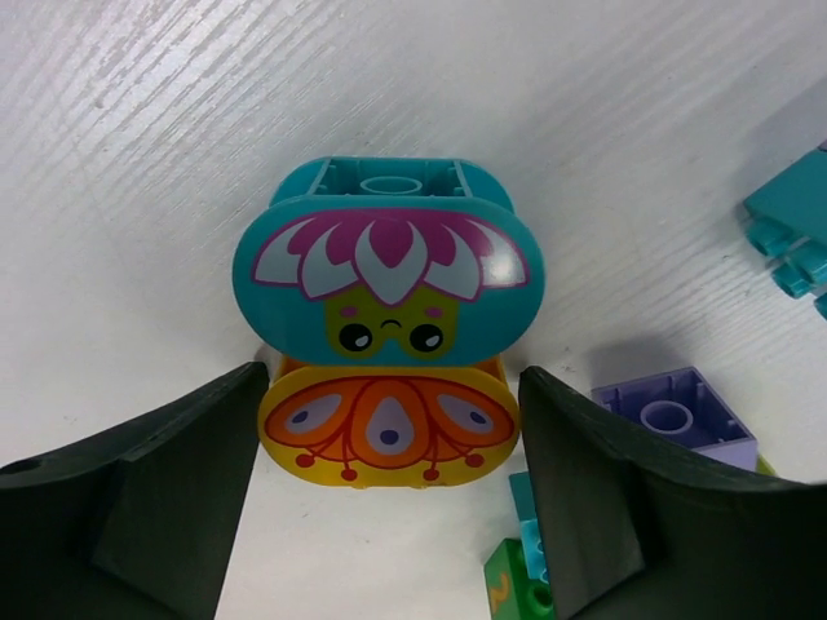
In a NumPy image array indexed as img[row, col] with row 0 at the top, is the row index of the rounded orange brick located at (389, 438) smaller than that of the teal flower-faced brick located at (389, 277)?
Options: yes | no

no

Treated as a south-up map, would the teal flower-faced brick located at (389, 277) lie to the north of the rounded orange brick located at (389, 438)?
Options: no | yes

no

